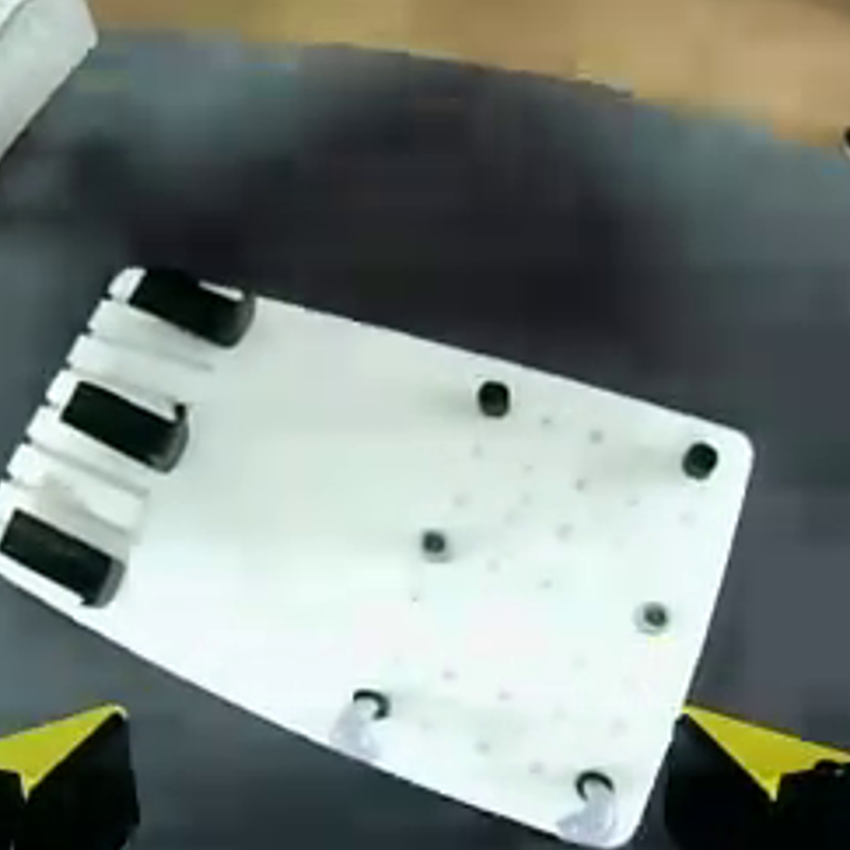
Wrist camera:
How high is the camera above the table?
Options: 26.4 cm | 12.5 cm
26.4 cm

